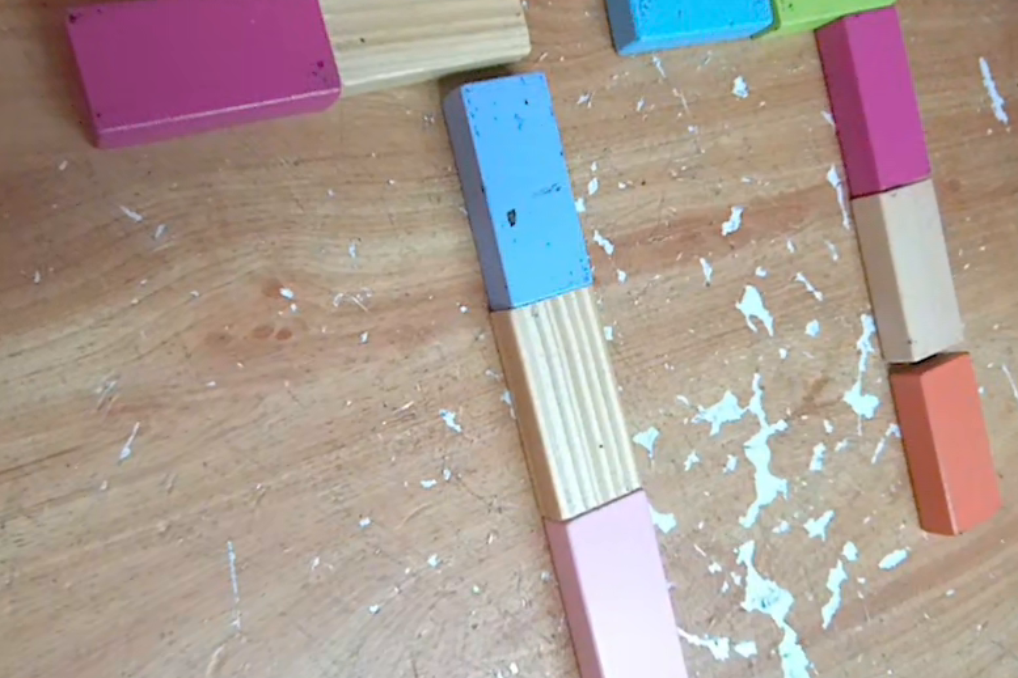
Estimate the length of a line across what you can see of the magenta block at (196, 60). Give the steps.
Actual size ~ 6.0 cm
Edge pixels: (79, 81), (327, 37)
Apparent size = sqrt((327 - 79)**2 + (81 - 37)**2) = 252 px
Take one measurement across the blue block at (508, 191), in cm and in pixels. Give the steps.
Actual size ~ 3.2 cm
Edge pixels: (465, 202), (570, 177)
Apparent size = sqrt((570 - 465)**2 + (202 - 177)**2) = 108 px
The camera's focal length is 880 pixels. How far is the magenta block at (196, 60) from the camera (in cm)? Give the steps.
Depth = focal length * actual size / apparent size = 880 * 6.0 / 252 = 21.0 cm
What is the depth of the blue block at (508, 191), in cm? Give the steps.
Depth = focal length * actual size / apparent size = 880 * 3.2 / 108 = 26.1 cm
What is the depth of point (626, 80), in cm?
28.6
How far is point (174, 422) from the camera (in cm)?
22.1
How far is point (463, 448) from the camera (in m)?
0.256
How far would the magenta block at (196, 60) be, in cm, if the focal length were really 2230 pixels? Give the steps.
Depth = focal length * actual size / apparent size = 2230 * 6.0 / 252 = 53.1 cm
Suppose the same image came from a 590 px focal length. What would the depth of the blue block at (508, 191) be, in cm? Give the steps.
Depth = focal length * actual size / apparent size = 590 * 3.2 / 108 = 17.5 cm
